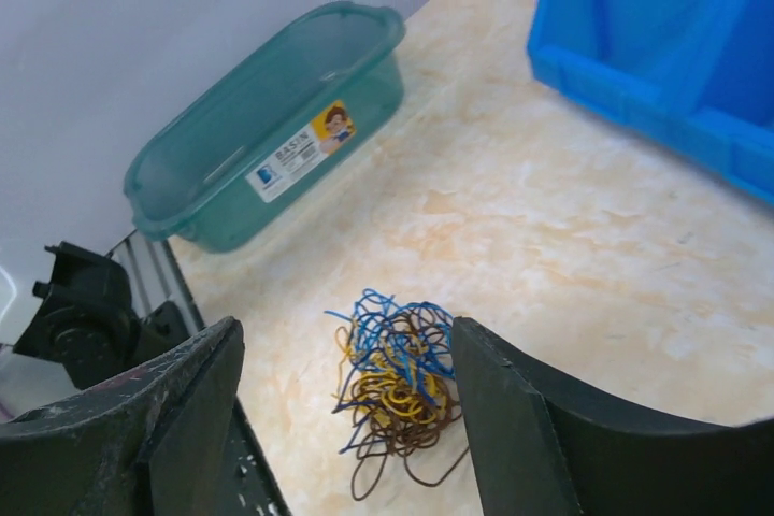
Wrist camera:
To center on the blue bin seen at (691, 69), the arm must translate right.
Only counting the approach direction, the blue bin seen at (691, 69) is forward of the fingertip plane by 181 mm.
